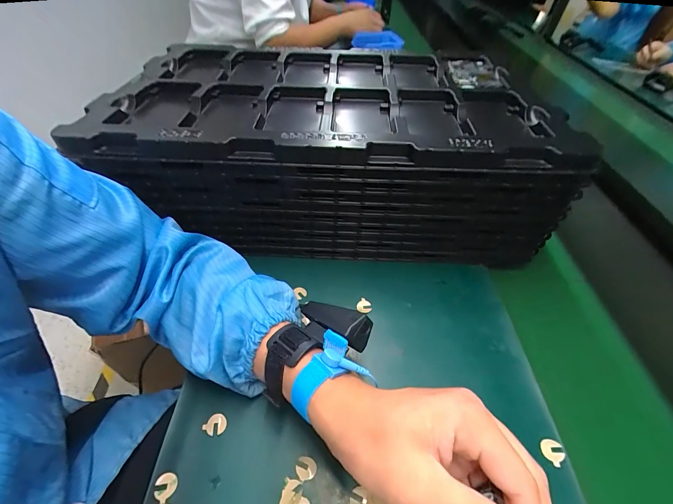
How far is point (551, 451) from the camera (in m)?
0.271
